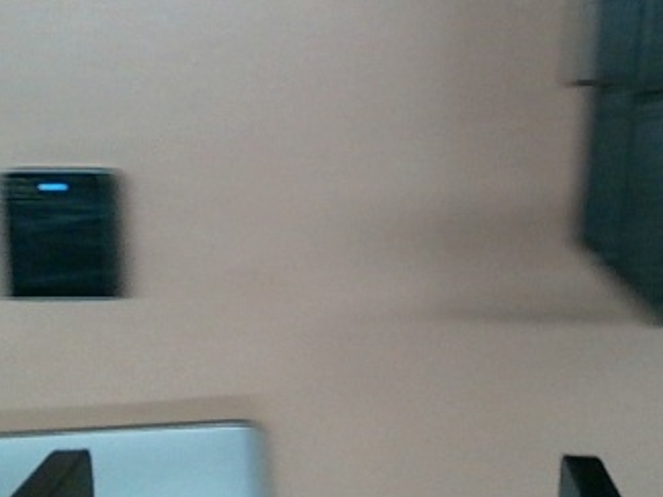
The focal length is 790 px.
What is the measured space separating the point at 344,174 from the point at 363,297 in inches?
3.21

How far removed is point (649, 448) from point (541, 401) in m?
0.085

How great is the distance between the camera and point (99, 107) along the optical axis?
0.495m

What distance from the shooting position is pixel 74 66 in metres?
0.489

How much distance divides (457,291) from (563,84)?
149 millimetres

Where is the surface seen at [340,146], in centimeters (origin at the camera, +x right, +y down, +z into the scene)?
(0.6, -6.5, 49.6)

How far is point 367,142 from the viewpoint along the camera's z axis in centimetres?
49.5

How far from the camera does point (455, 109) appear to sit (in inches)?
19.22

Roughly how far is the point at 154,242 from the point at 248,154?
0.273 ft

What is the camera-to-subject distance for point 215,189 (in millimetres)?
505

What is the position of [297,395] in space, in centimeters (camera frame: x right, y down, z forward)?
(-2.2, 9.7, 53.8)

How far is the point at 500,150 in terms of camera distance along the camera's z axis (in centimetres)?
49.4

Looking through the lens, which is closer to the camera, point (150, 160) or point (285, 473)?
point (150, 160)

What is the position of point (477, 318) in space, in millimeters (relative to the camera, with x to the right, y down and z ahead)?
(97, 45, 521)

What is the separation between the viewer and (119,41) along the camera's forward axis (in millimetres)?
484

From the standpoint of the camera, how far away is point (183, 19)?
48.0cm

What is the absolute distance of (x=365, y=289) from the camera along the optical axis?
0.519m

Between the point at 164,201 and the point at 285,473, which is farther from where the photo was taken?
the point at 285,473

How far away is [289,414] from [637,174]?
27.9 cm

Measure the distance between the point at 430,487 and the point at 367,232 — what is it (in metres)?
0.185

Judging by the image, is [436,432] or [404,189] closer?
[404,189]
